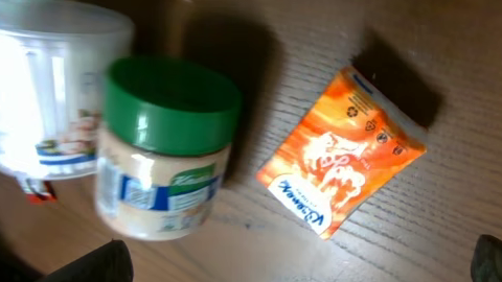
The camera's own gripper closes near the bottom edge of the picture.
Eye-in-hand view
Projected onto the approach axis, the distance from the fingertips to the orange pouch seen at (350, 146) comes to 6.4 cm.
The gripper is lined up with the orange pouch seen at (350, 146) once it moves 2.4 cm to the right and 0.8 cm up.
You point straight at the green-lidded jar seen at (174, 102) after moving 5.4 cm to the left and 2.6 cm up.
Along the tool axis, the green-lidded jar seen at (174, 102) sits beyond the tool tip by 7.1 cm.
